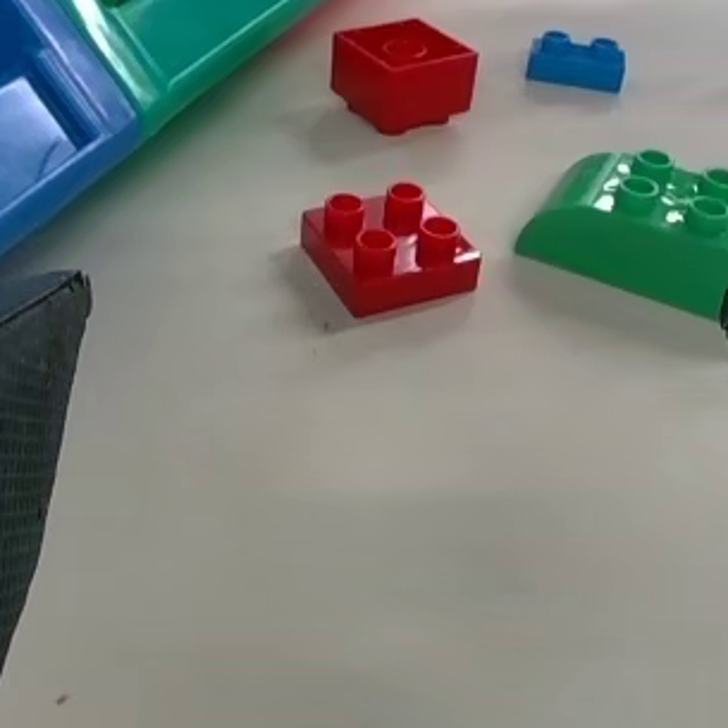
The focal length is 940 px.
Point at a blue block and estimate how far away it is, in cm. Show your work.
Location: (559, 63)
Opposite edges: (532, 54), (624, 68)
Span in pixels = sqrt((624 - 532)^2 + (68 - 54)^2) = 93 px
Real span: about 3.0 cm
Distance from the camera = focal length * real span / span in pixels = 940 * 3.0 / 93 = 30.3 cm
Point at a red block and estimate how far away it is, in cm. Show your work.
Location: (387, 249)
Opposite edges: (318, 264), (457, 229)
Span in pixels = sqrt((457 - 318)^2 + (264 - 229)^2) = 143 px
Real span: about 3.2 cm
Distance from the camera = focal length * real span / span in pixels = 940 * 3.2 / 143 = 21.0 cm
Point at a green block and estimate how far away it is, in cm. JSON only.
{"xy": [669, 235], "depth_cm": 20.7}
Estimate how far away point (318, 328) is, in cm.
20.0
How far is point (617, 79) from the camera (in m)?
0.31
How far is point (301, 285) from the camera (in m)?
0.21
